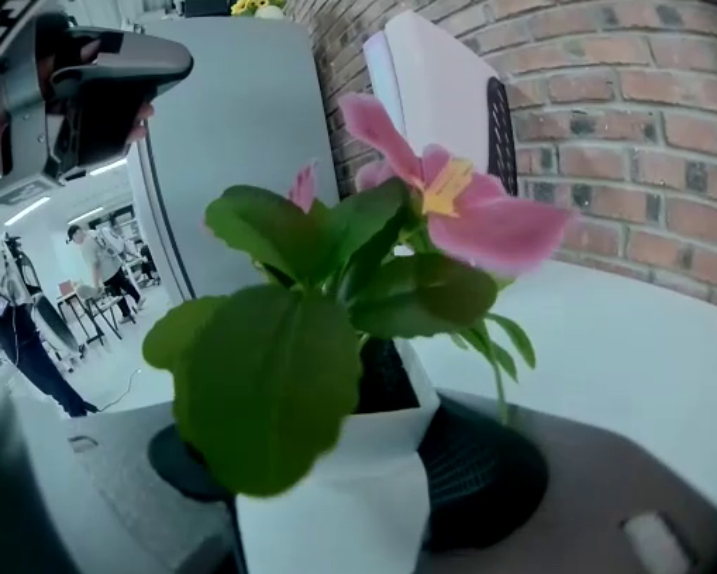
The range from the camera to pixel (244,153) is 17in.
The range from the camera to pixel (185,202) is 15in.
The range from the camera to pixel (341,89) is 21in.
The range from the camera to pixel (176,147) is 13in.
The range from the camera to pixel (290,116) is 19in.
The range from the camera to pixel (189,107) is 13in.
